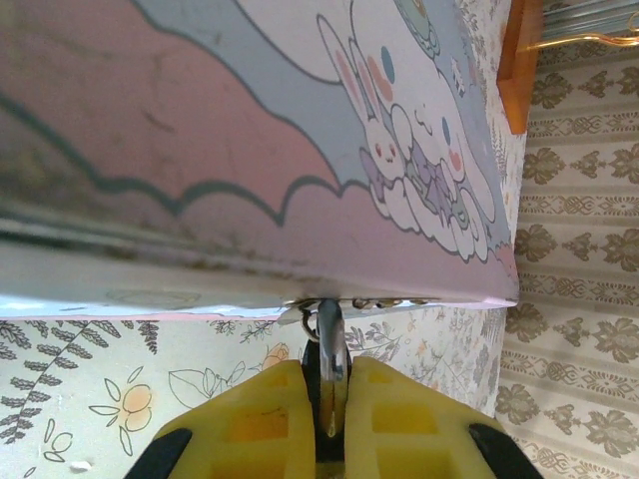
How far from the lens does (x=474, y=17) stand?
403mm

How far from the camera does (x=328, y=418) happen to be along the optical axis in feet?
0.238

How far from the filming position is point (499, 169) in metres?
0.536

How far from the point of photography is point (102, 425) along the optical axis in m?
0.130

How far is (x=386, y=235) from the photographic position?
0.069m

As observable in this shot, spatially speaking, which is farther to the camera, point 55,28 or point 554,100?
point 554,100

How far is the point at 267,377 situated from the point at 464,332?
42.8 centimetres

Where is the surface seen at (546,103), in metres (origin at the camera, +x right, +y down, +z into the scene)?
(0.411, -0.252, 0.708)

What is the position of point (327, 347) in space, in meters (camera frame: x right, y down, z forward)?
(0.001, 0.020, 0.071)

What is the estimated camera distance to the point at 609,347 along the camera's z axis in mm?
601

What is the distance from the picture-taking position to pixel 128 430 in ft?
0.453

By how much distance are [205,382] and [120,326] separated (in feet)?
0.156

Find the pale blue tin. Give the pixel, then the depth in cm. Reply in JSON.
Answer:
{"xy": [250, 120], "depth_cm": 4.8}

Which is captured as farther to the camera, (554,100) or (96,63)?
(554,100)

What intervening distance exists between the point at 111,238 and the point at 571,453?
0.785 metres

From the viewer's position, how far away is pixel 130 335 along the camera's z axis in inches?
5.35

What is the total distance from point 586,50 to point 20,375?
0.881 m

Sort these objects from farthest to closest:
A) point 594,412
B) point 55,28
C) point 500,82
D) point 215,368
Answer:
point 594,412 > point 500,82 > point 215,368 > point 55,28
